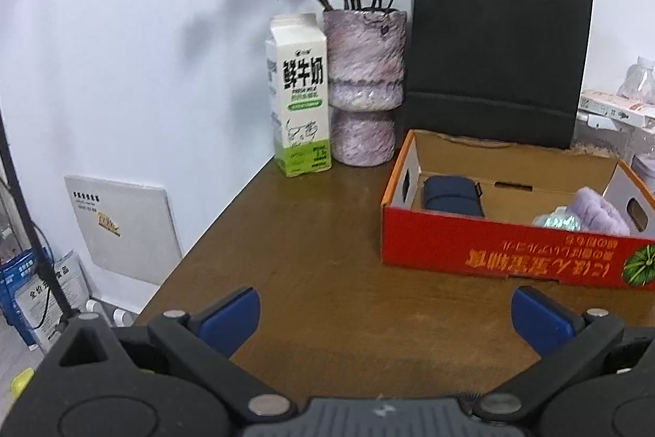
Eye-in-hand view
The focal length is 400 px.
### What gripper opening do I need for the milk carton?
I'd estimate 7.9 cm.

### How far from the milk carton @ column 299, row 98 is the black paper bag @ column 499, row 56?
Around 28.3 cm.

